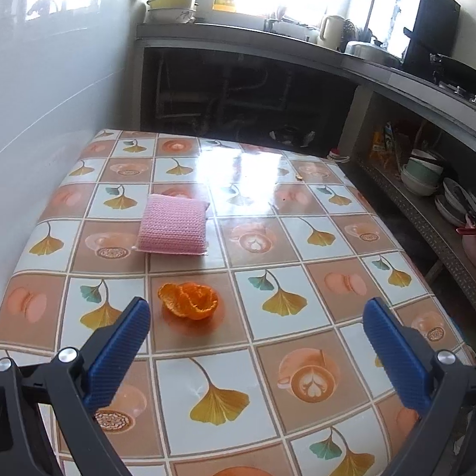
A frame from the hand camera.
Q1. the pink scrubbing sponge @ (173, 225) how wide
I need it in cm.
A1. ~8.4 centimeters

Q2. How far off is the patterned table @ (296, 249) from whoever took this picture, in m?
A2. ~0.371 meters

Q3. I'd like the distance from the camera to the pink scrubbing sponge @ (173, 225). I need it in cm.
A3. ~31.6 centimeters

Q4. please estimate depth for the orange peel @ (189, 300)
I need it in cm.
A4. ~24.0 centimeters

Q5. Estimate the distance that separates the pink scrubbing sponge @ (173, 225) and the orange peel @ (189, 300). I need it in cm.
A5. ~11.2 centimeters

